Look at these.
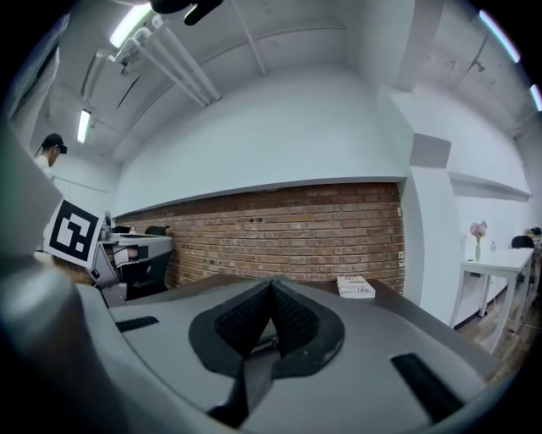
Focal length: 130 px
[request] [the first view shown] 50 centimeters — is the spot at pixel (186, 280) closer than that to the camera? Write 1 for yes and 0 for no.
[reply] 0
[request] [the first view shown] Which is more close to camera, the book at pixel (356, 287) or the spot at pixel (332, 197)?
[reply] book at pixel (356, 287)
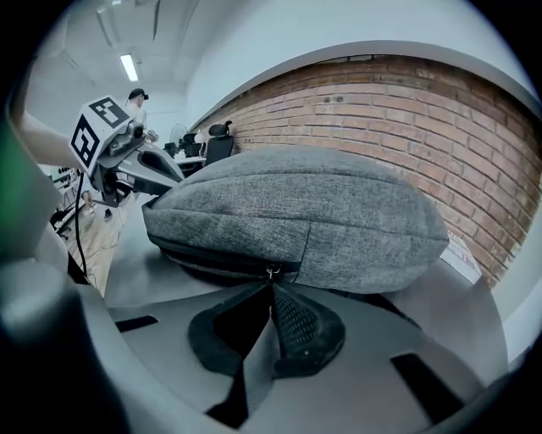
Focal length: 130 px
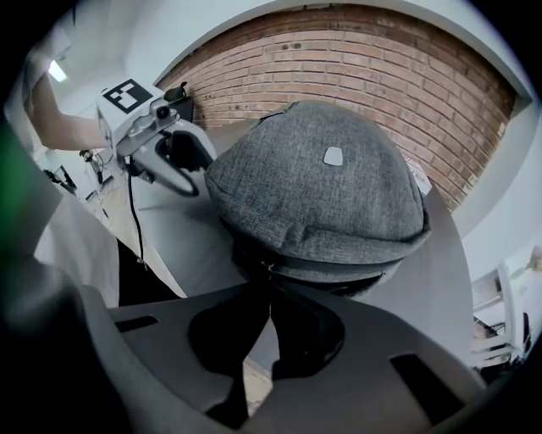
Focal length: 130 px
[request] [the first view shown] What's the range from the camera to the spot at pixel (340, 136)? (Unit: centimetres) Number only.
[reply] 75.5
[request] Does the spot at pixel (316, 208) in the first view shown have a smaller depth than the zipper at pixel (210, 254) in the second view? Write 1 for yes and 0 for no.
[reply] 0
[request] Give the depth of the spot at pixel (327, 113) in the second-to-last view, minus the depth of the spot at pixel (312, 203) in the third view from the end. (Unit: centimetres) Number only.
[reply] -36.2
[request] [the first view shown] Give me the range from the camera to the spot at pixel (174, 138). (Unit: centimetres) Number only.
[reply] 136.4
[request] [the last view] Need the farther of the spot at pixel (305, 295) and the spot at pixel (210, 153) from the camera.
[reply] spot at pixel (210, 153)
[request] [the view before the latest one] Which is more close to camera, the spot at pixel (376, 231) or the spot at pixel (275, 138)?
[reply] spot at pixel (376, 231)
